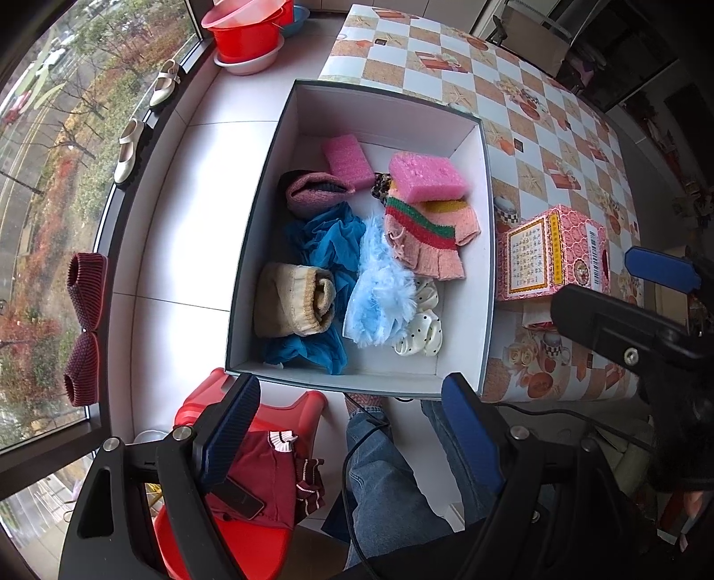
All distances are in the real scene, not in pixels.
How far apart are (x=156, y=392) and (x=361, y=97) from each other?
1.04 m

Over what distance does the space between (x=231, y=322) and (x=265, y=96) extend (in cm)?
115.5

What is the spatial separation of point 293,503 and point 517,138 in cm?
84.3

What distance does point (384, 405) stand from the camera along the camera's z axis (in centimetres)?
81.1

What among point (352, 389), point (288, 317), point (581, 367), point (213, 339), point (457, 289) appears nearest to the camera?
point (352, 389)

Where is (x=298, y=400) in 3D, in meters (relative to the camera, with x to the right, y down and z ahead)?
(-0.155, 0.286, 0.772)

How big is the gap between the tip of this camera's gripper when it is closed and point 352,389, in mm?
69

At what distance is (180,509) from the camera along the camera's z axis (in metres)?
0.04

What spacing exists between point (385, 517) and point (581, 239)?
390 millimetres

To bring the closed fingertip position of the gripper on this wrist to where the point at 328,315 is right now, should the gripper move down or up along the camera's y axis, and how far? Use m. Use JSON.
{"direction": "up", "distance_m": 0.025}

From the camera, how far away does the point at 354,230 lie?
0.819 ft

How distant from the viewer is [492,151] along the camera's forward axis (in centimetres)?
33.0

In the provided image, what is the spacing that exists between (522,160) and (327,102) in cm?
32.0

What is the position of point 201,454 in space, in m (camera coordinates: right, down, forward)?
(-0.044, 0.044, 0.063)

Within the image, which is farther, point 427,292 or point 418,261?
point 427,292

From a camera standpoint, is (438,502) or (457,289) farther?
(438,502)

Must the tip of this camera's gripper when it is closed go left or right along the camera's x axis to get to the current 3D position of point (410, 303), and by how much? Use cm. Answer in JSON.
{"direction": "right", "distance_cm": 4.6}

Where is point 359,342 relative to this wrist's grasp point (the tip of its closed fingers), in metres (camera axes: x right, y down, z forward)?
(0.007, -0.004, 0.094)

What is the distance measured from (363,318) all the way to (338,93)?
0.753 feet

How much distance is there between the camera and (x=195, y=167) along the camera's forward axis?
32.50 inches

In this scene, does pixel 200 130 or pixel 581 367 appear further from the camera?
pixel 200 130

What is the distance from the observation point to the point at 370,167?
28.0cm

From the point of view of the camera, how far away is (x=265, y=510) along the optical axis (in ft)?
1.60

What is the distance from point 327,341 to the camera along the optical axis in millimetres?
248

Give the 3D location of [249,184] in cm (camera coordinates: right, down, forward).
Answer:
(-34.9, -41.4, 84.3)

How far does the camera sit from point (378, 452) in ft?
1.73

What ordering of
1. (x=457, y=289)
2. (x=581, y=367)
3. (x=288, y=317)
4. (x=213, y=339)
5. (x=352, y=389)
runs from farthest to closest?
(x=213, y=339) → (x=581, y=367) → (x=457, y=289) → (x=288, y=317) → (x=352, y=389)
